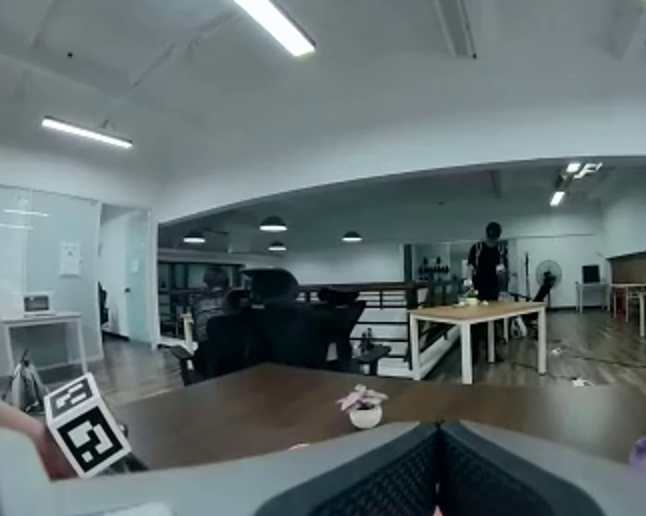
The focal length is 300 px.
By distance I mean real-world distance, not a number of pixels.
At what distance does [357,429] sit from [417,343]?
2.21m

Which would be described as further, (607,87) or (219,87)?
(219,87)

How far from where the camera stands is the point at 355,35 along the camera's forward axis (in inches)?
108.30

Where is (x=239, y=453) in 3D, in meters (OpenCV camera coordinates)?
(-0.169, 0.335, 0.504)

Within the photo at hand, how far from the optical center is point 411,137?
2812 mm

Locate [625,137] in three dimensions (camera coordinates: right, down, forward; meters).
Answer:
(2.469, -1.147, 1.622)

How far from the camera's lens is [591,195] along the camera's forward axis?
146.98 inches

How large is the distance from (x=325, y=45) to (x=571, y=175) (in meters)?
3.91

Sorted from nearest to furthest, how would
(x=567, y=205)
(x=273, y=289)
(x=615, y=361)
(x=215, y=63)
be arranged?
(x=273, y=289), (x=615, y=361), (x=215, y=63), (x=567, y=205)

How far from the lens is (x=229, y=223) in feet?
19.90

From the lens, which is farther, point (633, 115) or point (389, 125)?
point (389, 125)

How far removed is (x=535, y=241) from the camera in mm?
4327

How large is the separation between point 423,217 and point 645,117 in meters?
3.81

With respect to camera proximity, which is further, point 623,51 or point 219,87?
point 219,87

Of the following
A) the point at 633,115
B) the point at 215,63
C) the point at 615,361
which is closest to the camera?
the point at 633,115

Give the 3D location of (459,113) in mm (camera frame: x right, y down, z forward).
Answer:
(1207, -1433, 2541)

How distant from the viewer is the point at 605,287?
367.2cm

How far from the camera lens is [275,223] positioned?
219.03 inches

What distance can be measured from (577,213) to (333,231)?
4.50 metres

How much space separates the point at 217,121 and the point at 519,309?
15.468 feet

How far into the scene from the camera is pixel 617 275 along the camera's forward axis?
3.64 metres

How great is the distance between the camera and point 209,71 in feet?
11.75

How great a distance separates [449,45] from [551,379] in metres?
3.40
